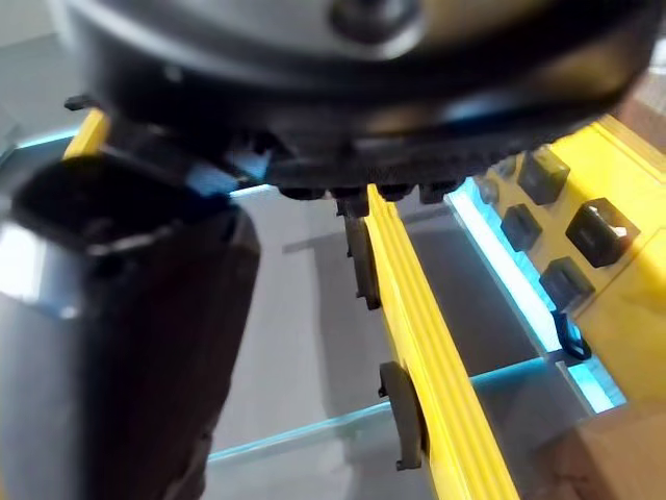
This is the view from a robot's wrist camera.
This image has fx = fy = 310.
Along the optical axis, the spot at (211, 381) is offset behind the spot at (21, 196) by 2.4 cm.
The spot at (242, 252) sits 6.6 cm from the camera.
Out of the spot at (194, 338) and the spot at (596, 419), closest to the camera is the spot at (194, 338).
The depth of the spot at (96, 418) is 5.3 cm.
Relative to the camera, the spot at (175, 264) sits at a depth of 5.5 cm.
